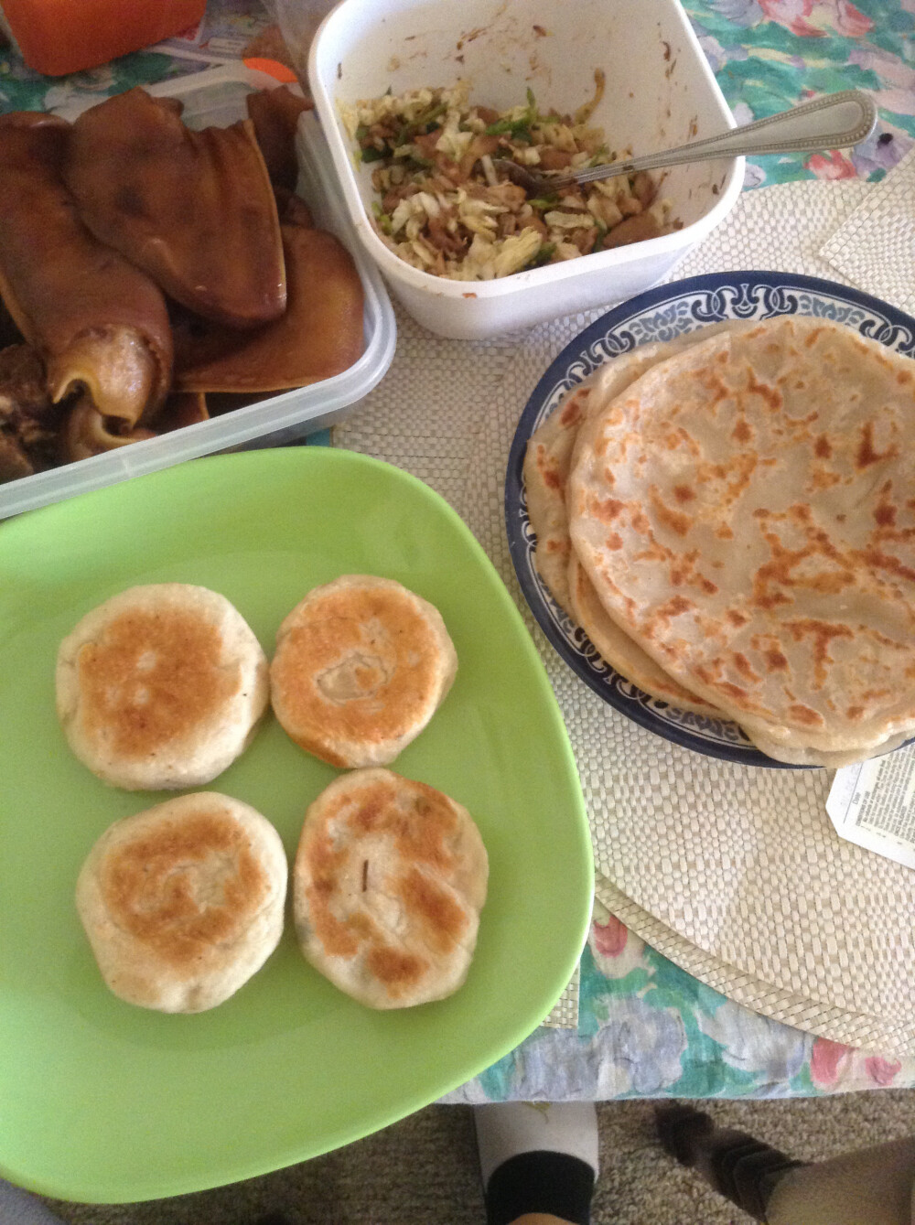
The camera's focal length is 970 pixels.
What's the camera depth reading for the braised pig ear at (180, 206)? roughly 37.1cm
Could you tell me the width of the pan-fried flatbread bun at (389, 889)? roughly 6.9cm
